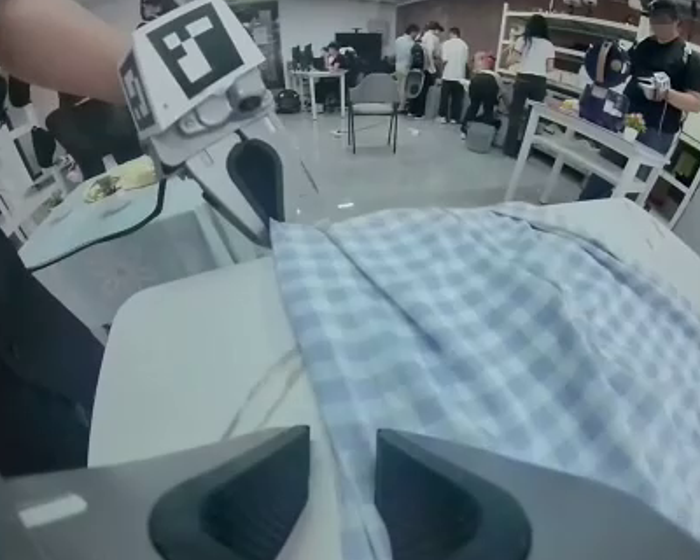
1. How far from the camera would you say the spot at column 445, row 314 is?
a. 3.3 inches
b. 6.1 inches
b
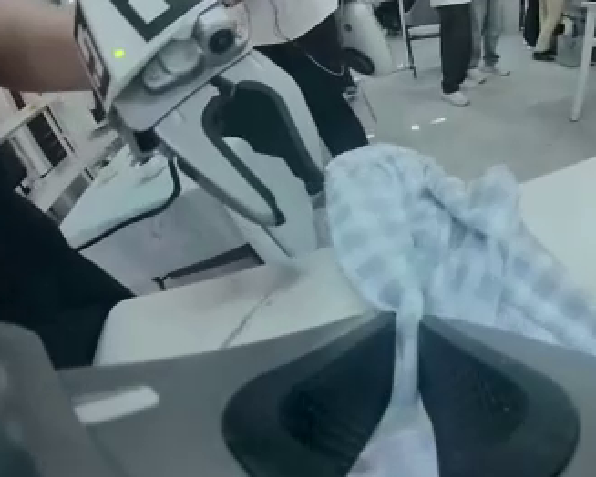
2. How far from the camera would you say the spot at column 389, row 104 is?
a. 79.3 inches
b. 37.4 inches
a
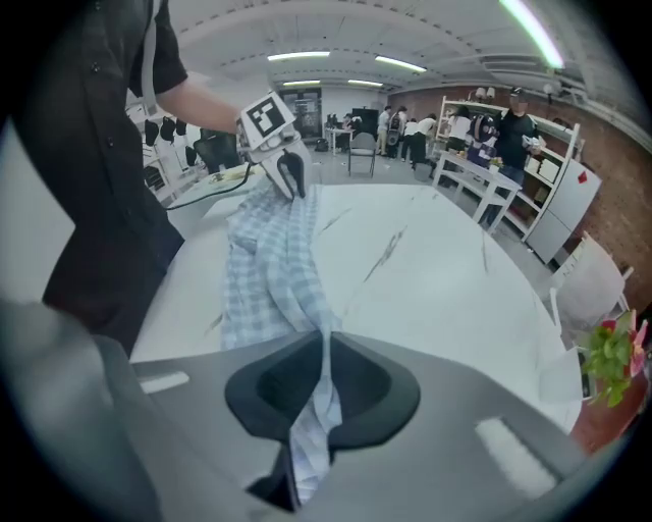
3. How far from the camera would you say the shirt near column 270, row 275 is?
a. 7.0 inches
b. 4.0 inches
a
